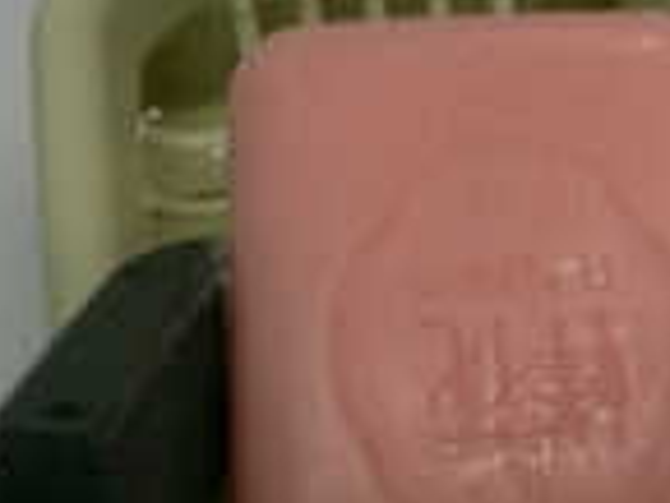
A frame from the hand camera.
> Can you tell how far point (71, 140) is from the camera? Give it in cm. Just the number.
11.6
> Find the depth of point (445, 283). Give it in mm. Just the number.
77
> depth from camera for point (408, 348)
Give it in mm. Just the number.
76
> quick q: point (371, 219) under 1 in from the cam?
No.
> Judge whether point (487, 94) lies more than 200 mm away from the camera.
No.
